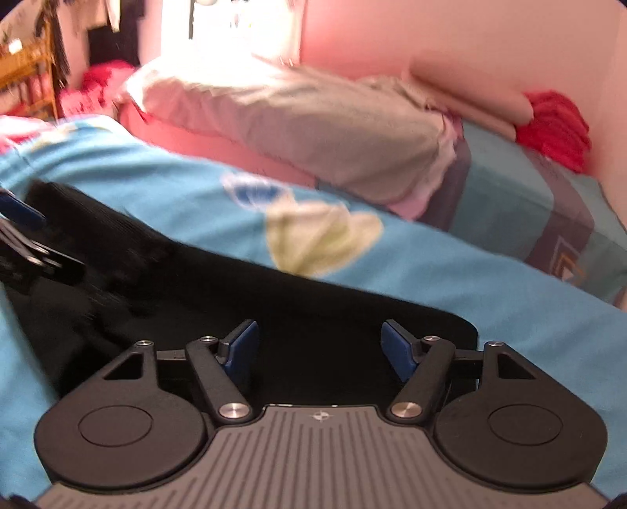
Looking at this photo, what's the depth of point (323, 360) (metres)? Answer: Depth: 0.187 m.
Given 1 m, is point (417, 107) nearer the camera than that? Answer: yes
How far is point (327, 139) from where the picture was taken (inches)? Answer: It's about 27.8 in away.
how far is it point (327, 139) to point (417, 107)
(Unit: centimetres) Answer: Roughly 35.6 cm.
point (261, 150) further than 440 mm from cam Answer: yes
